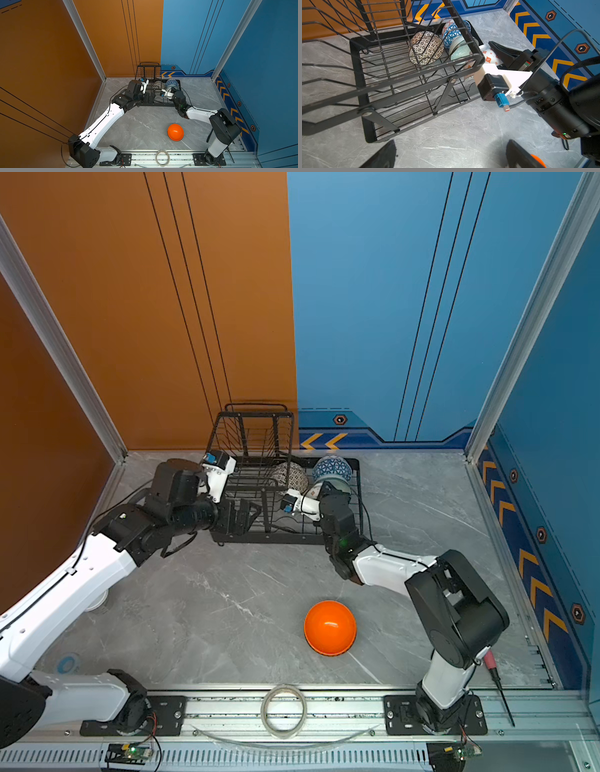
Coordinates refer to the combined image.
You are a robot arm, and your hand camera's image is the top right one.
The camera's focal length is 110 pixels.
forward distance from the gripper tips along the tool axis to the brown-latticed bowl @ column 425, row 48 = 28 cm.
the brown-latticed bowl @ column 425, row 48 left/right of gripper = Left.
